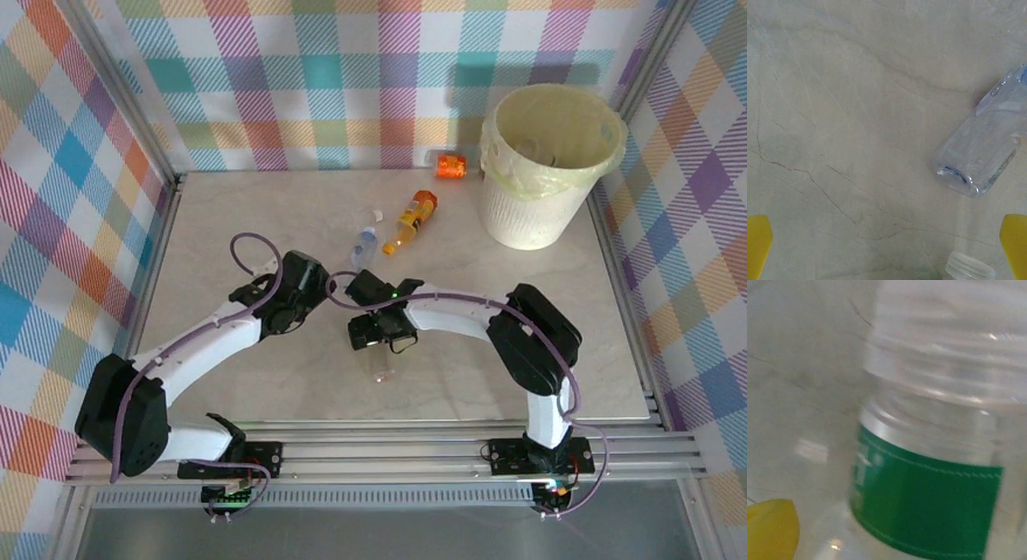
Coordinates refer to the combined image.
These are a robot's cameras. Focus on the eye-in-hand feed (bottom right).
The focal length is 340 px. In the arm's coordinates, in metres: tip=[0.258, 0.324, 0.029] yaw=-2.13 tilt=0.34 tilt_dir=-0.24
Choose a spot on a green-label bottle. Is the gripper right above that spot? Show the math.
Green-label bottle: at (924, 517)
Where the gripper would land: (946, 492)
Offset right in the picture: about 0.001 m
Offset up in the picture: about 0.017 m (measured parallel to the ground, though from here the point appears below the landing spot)
Picture right, in the arm's axes = (cos(yaw), sin(yaw)) = (cos(-2.13), sin(-2.13)) = (-0.531, -0.848)
Picture up, in the arm's axes = (-sin(yaw), cos(yaw)) = (0.848, -0.531)
Move = offset right * picture right + offset up * picture up = 0.001 * (-0.531, -0.848) + 0.017 * (0.848, -0.531) = (0.014, -0.010) m
Goal = tip + move = (0.258, 0.324) + (0.014, -0.010) = (0.272, 0.314) m
Distance to move = sqrt(0.014^2 + (-0.010)^2) = 0.017 m
Lined up (within 0.02 m)? 0.017 < 0.02, so yes
